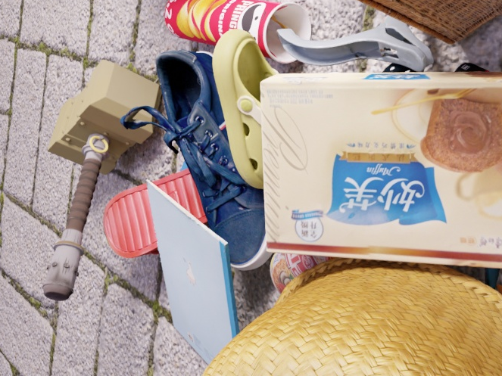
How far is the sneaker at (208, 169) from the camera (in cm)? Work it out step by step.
Opposite edges: (165, 51), (246, 271)
Actual size parallel to the image plane ≈ 28.3 cm
Size in pixels = √((246 - 165)² + (271 - 51)²) = 234 px
Focal length ≈ 690 px
Distance = focal length × actual size / size in pixels = 690 × 28.3 / 234 = 83.4 cm
